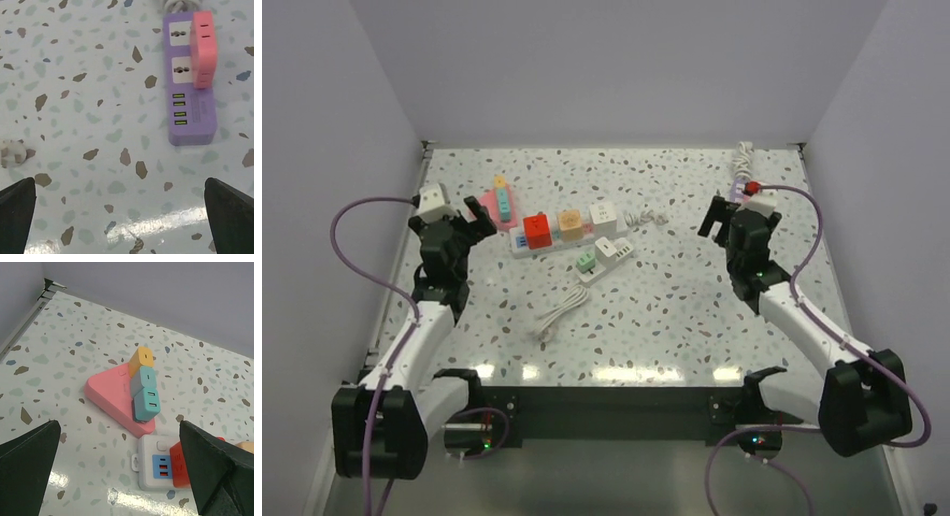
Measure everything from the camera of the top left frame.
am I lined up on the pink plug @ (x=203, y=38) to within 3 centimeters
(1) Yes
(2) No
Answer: (2)
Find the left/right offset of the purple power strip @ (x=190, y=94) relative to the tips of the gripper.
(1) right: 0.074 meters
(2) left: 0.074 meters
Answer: (1)
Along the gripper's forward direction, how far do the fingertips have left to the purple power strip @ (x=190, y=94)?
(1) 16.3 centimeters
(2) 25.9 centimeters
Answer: (1)
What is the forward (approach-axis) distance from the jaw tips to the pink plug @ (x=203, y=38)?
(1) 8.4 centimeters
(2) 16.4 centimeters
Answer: (2)
